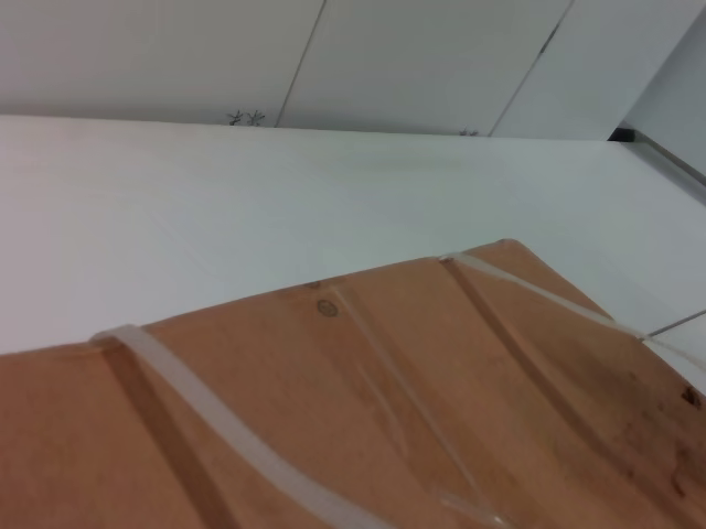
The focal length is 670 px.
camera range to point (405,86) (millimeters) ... 895
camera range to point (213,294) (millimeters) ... 532
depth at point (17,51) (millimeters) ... 601
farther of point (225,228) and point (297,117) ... point (297,117)
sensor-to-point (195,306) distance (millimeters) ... 512
